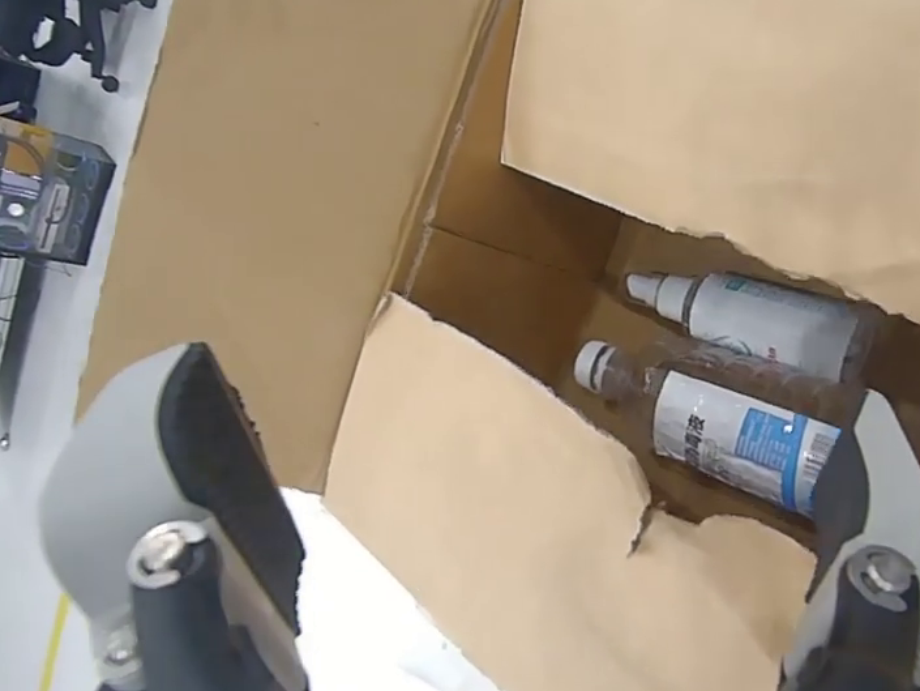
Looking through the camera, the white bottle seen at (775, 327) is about 12 inches away.
